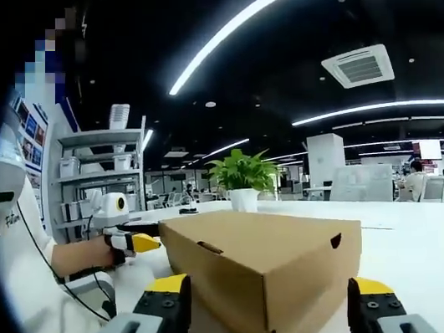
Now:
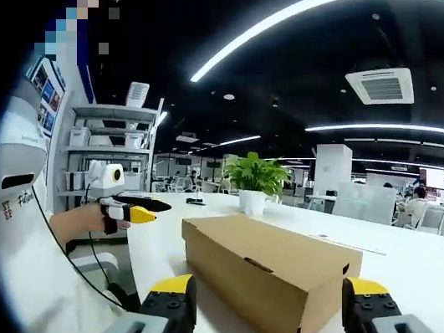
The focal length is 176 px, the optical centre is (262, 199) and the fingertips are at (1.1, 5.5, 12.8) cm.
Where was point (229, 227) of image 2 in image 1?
[203, 222]
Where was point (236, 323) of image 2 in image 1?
out of view
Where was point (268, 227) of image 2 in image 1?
[248, 214]
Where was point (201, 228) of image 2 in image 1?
[172, 226]
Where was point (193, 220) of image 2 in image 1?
[169, 220]
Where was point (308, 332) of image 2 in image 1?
out of view
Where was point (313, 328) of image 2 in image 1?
[306, 328]
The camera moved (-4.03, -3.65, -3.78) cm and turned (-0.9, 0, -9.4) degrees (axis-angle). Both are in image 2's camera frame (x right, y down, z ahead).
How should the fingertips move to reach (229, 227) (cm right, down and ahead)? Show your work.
Same point in image 1: (203, 222)
Lens distortion: small
With the camera's turn undone = (203, 222) rotated by (0.9, 0, 9.4) degrees = (200, 209)
Parallax in x = 200 - 229 = -29 px
Pixels from centre = 200 - 262 = -62 px
Depth = (focal length * move right - pixels from centre * move ahead) / parallax = (176 * (-4.03) - (-62) * (-3.78)) / (-29) = (-709.28 - 234.36) / (-29) = -943.64 / (-29) = 32.5 cm
Right of the camera: about -6.2 cm
Down from the camera: about 5.3 cm
Offset = (right, down, depth) - fingertips = (-6.2, 5.3, 32.5) - (1.1, 5.5, 12.8) = (-7.3, -0.2, 19.7) cm
Is that point where the fingertips would close? no
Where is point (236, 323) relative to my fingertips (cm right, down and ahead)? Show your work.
Same point in image 1: out of view, so can't triangulate
Estimated depth: about 18.9 cm
Right of the camera: about -3.5 cm
Down from the camera: about 16.4 cm
Offset = (right, down, depth) - fingertips = (-3.5, 16.4, 18.9) - (1.1, 5.5, 12.8) = (-4.6, 10.9, 6.1) cm
Is that point where the fingertips would close? no
